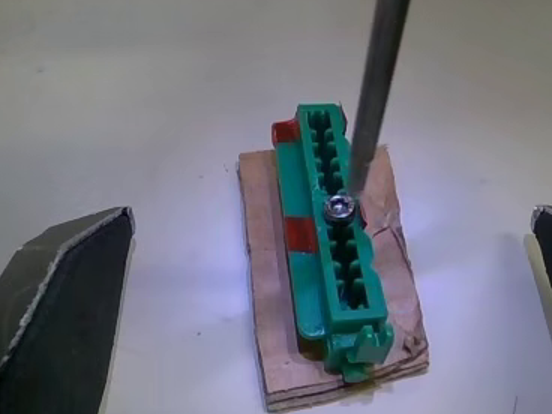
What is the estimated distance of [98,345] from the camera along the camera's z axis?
8.7 centimetres

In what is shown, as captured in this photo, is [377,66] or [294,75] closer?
[377,66]

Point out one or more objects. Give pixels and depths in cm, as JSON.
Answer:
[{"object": "green block", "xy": [332, 234], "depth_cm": 9.2}]

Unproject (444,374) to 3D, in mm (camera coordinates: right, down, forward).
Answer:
(26, 26, 91)

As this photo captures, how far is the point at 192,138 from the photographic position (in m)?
0.12

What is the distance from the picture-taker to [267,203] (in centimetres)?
10.6

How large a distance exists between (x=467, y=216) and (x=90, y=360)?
2.65 inches

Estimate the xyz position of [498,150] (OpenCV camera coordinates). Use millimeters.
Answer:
(43, -11, 114)

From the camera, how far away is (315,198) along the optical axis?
0.309ft

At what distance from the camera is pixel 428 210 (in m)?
0.11

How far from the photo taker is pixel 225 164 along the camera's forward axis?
0.11 meters

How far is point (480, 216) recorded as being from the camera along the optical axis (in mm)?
106

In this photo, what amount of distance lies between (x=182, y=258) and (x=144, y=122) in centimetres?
3.2

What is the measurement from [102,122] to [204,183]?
0.087ft

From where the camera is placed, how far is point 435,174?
112 mm

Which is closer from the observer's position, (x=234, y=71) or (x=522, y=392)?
(x=522, y=392)

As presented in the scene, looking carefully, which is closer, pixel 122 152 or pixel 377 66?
pixel 377 66

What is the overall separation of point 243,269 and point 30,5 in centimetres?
8.9
